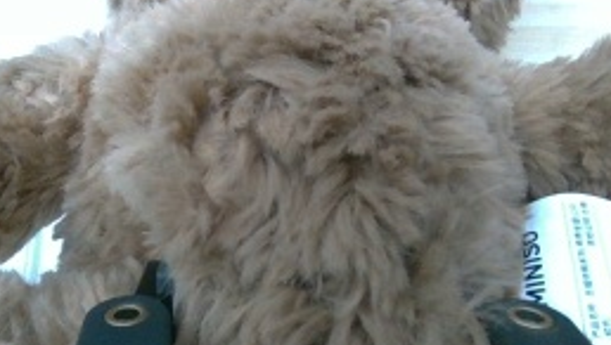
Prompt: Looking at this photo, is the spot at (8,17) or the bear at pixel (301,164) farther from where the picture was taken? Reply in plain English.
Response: That's the spot at (8,17).

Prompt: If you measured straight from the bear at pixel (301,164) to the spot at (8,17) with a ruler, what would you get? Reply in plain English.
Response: ~28.6 cm

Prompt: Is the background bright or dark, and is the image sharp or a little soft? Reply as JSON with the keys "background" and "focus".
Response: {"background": "bright", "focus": "a little soft"}

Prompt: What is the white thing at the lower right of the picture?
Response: A printed fabric tag

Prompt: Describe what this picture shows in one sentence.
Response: A close-up of a fluffy brown stuffed toy's body, with a white printed tag at its right side and two dark gripper parts at the bottom edge.

